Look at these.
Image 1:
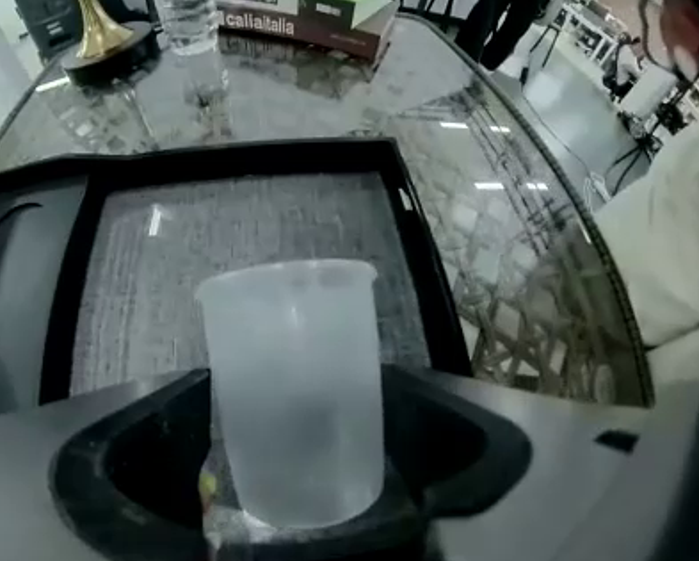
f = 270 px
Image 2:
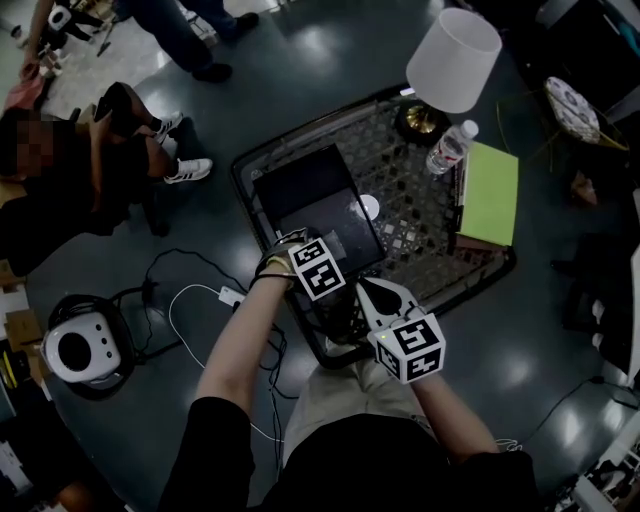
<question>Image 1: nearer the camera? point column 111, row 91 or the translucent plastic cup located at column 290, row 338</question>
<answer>the translucent plastic cup located at column 290, row 338</answer>
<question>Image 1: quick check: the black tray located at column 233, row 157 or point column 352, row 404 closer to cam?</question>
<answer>point column 352, row 404</answer>
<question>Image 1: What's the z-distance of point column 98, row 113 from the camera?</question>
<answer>about 6.4 in</answer>
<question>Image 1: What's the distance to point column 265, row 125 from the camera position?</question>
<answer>about 7.7 in</answer>
